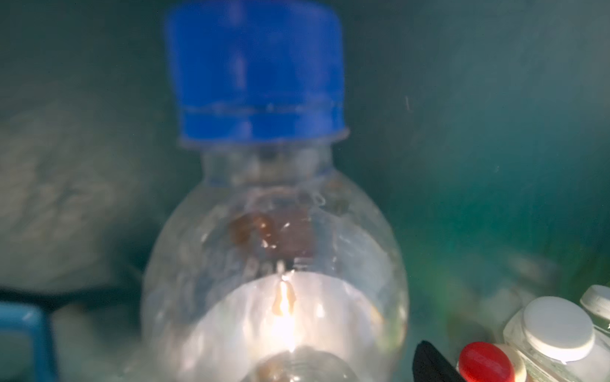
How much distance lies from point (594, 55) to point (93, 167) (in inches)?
9.41

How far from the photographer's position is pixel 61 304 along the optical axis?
0.07 m

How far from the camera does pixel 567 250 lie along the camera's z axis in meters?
0.23

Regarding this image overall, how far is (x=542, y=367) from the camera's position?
19.0cm

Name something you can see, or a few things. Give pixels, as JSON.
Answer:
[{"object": "blue cap", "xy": [259, 71]}]

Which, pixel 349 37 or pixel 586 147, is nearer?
pixel 349 37

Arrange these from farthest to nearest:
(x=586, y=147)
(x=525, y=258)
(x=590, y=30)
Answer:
1. (x=525, y=258)
2. (x=586, y=147)
3. (x=590, y=30)

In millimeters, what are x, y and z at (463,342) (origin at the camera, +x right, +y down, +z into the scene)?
(135, 120, 198)

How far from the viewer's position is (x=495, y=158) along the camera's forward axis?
0.14 m

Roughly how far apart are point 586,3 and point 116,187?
213 millimetres

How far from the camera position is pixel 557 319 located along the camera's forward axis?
0.561ft

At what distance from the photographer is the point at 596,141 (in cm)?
17.5

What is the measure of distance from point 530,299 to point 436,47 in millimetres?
260

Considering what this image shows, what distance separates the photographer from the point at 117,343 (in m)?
0.08

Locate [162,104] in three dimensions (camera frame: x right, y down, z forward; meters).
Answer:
(-0.038, -0.021, 0.069)

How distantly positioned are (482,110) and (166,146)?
135 mm

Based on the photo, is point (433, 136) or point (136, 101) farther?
point (433, 136)

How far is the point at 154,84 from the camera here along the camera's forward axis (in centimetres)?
6.8
